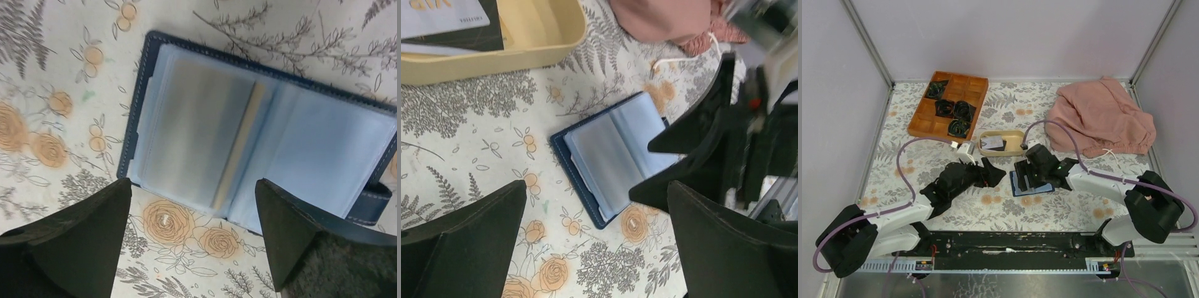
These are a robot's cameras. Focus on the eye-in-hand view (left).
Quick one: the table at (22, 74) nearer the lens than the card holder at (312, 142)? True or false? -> False.
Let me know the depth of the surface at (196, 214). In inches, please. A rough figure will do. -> Roughly 8 in.
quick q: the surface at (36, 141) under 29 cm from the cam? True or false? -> True.
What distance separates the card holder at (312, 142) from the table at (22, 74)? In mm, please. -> Around 199 mm, point to point.
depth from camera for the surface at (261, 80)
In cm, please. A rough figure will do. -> Its depth is about 15 cm.
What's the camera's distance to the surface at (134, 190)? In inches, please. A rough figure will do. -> 8 in or so.
